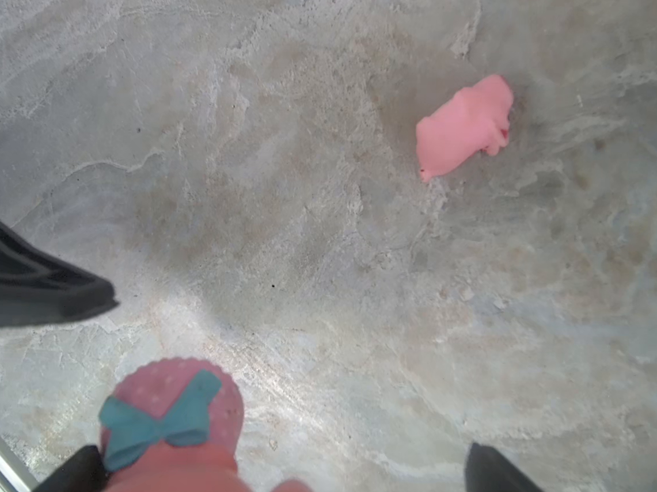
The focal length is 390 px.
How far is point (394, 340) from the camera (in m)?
0.214
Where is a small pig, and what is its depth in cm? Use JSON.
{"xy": [465, 126], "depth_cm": 17.0}
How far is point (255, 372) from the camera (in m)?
0.233
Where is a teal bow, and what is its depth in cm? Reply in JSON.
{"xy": [190, 422], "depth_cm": 8.7}
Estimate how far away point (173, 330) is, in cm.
24.1
